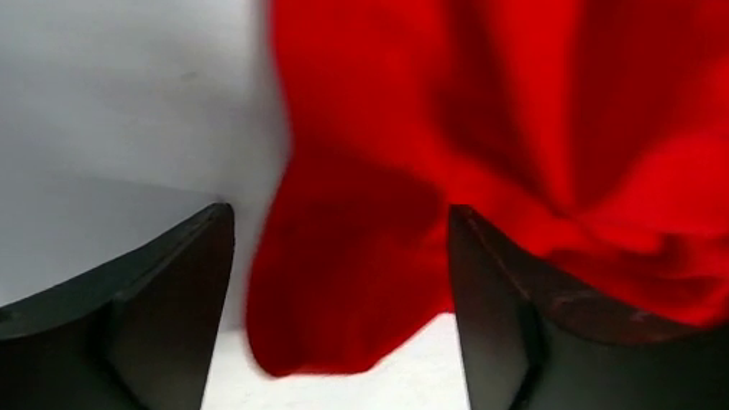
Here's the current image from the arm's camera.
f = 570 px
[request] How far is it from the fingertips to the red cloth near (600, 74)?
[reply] 2.9 in
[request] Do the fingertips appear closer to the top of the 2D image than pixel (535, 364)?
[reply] yes
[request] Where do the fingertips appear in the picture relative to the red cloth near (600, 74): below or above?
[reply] below
